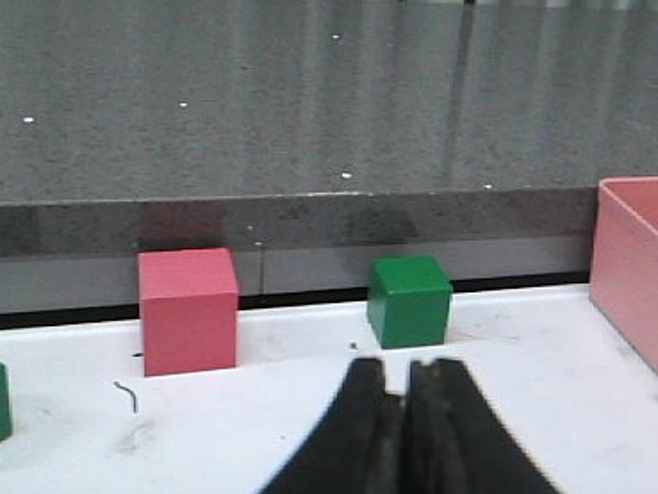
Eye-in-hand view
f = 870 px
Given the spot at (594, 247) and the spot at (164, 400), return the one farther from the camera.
The spot at (594, 247)

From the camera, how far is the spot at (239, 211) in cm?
62.3 cm

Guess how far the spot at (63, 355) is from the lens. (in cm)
60.4 cm

